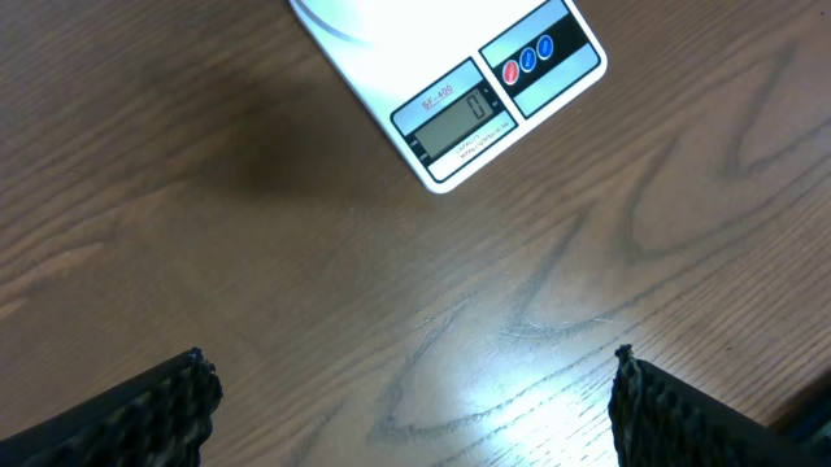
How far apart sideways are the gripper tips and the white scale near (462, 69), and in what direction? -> right by 2.8 cm
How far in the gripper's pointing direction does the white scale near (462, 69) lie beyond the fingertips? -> ~22.2 cm
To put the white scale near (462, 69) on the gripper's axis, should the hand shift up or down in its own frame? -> up
